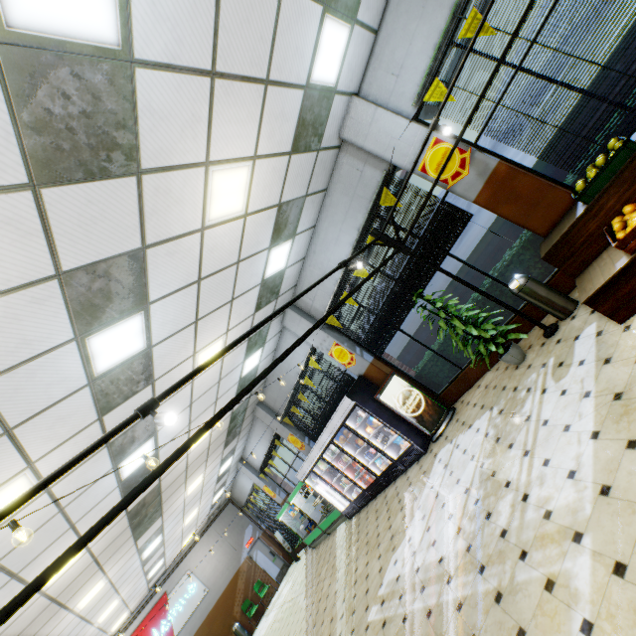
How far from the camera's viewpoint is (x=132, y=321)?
13.8 feet

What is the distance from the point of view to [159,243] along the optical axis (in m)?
3.87

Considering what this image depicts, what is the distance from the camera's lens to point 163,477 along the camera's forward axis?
827 cm

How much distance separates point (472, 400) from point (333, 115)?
6212mm

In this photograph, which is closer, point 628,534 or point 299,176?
point 628,534

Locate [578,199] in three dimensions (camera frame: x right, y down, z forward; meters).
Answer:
(3.38, -1.54, 4.12)

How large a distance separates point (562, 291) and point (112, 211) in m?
6.83

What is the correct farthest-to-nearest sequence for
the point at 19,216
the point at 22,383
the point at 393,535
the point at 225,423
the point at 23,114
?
the point at 225,423 → the point at 393,535 → the point at 22,383 → the point at 19,216 → the point at 23,114

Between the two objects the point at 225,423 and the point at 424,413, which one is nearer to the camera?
the point at 424,413

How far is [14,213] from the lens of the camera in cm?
248

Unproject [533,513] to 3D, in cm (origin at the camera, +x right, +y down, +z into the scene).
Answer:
(215, 195, 318)

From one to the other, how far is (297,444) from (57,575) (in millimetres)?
7151

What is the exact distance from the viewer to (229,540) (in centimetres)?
1727

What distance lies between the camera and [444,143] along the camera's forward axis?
527 centimetres

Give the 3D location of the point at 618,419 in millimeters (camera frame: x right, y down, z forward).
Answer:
(2753, 933, 2912)

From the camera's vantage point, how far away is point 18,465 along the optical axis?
12.9ft

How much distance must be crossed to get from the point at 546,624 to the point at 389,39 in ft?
24.5

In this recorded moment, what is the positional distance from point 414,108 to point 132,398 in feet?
22.3

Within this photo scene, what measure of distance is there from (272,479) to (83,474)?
11398 millimetres

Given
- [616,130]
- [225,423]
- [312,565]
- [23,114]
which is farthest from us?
[312,565]

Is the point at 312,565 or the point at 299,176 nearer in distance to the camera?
the point at 299,176

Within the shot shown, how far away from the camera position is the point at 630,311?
361 cm

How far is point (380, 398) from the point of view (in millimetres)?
7758
